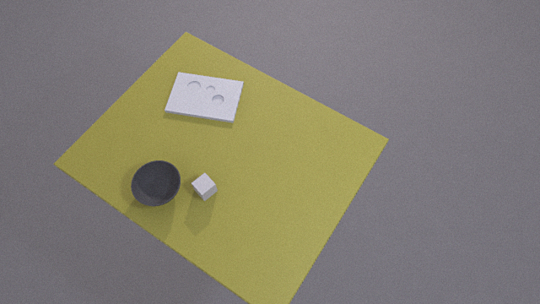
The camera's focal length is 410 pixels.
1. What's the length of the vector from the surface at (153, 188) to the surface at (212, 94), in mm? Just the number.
328
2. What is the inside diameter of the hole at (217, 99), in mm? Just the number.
36
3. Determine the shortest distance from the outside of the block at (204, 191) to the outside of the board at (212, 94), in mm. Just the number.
185
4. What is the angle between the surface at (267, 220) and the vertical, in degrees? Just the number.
90
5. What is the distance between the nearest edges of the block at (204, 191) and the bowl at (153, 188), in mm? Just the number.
27
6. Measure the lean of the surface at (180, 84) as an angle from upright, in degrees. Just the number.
90
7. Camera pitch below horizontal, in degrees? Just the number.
62
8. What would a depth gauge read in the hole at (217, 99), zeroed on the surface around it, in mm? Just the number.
6
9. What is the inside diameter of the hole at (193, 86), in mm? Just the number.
41
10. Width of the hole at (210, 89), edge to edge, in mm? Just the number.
28
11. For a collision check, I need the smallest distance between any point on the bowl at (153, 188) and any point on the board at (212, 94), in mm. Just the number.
176
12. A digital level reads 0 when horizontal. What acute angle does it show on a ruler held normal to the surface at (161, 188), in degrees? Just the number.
90
